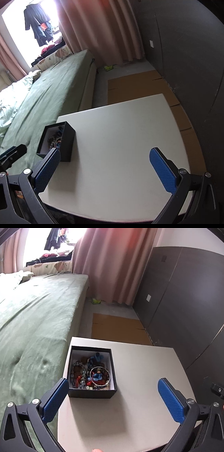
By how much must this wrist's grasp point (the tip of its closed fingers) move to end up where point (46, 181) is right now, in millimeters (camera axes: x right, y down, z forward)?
(-45, 13, -65)

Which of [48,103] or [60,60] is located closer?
[48,103]

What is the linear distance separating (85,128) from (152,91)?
857 mm

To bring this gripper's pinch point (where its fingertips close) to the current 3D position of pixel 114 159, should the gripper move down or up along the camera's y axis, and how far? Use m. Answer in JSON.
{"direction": "down", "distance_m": 0.074}

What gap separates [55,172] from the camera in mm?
254

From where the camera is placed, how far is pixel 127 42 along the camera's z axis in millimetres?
1269

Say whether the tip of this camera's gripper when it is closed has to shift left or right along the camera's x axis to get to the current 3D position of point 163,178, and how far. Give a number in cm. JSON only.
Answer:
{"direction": "right", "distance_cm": 5.3}

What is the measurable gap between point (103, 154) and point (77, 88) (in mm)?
600

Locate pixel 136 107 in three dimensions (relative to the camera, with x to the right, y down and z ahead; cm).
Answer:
(7.9, -1.4, 33.7)

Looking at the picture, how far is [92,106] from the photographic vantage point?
111.0 cm

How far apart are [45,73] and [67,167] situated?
154.9 cm

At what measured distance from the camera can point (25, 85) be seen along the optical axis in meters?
1.097

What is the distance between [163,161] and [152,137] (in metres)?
0.189

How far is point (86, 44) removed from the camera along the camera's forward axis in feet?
4.323

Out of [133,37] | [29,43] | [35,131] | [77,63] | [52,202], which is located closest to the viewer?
[52,202]

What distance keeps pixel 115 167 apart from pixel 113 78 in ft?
4.228

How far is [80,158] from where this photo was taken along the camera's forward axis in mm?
271

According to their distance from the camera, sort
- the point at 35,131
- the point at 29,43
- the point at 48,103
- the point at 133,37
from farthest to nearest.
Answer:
1. the point at 29,43
2. the point at 133,37
3. the point at 48,103
4. the point at 35,131

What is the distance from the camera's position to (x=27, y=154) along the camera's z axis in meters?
0.336

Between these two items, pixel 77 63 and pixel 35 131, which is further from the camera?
pixel 77 63

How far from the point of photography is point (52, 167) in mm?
76

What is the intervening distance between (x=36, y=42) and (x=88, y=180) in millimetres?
2518

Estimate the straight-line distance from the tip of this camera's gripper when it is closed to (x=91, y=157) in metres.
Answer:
0.167

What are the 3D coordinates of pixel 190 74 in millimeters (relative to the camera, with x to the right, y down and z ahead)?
(525, -255, 532)

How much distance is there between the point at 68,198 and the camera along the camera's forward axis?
190 millimetres

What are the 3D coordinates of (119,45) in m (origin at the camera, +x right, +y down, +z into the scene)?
(0.124, -0.965, 1.324)

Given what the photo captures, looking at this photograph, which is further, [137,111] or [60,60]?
[60,60]
